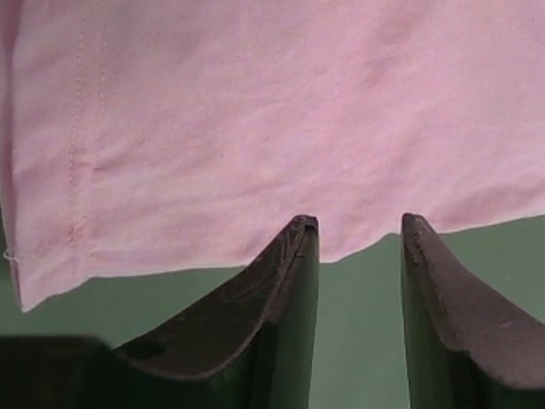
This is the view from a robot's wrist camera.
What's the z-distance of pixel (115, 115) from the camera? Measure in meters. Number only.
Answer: 0.182
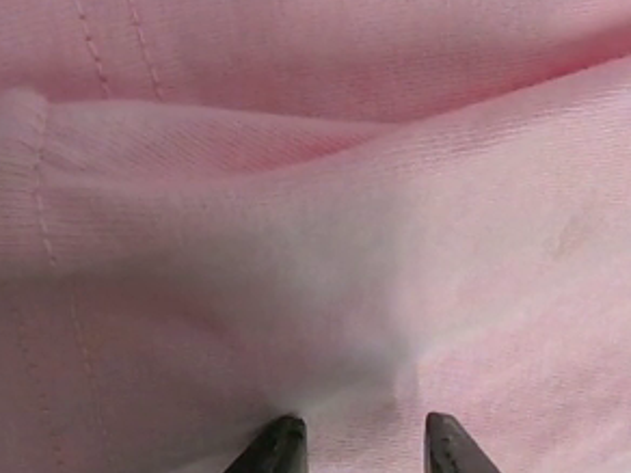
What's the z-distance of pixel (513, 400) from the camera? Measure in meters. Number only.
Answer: 0.162
